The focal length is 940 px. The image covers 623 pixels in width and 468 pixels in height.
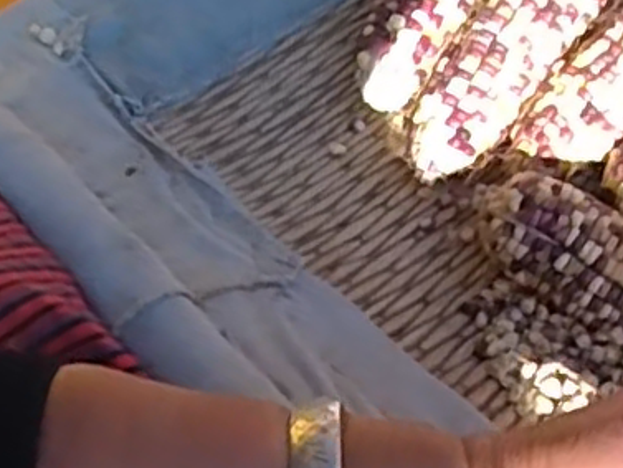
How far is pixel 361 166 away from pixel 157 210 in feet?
0.353

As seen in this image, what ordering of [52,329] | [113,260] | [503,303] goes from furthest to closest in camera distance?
[503,303]
[113,260]
[52,329]

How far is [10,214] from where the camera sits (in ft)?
1.305

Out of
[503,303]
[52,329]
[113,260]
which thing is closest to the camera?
[52,329]

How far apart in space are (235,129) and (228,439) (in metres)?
0.241

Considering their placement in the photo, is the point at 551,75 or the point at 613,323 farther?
the point at 551,75

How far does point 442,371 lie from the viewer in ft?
1.330

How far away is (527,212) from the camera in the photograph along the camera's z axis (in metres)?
0.403

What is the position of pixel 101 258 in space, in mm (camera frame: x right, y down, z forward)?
(-84, 10, 386)

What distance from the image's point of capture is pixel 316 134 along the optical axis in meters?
0.476

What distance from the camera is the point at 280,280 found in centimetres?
41.0

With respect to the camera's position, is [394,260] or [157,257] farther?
[394,260]

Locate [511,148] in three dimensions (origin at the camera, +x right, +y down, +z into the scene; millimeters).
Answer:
(95, -41, 442)

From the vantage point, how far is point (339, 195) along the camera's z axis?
0.460 meters

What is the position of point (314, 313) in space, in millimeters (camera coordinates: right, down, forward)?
(2, 33, 401)

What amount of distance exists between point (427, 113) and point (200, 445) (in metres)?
0.240

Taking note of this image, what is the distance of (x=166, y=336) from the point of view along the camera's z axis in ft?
1.186

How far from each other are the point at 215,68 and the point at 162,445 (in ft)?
0.902

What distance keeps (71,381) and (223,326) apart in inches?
4.91

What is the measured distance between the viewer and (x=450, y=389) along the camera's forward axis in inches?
15.39

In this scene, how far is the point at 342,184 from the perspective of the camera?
464 millimetres

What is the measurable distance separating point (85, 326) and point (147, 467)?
10.5 cm

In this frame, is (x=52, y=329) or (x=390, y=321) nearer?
(x=52, y=329)
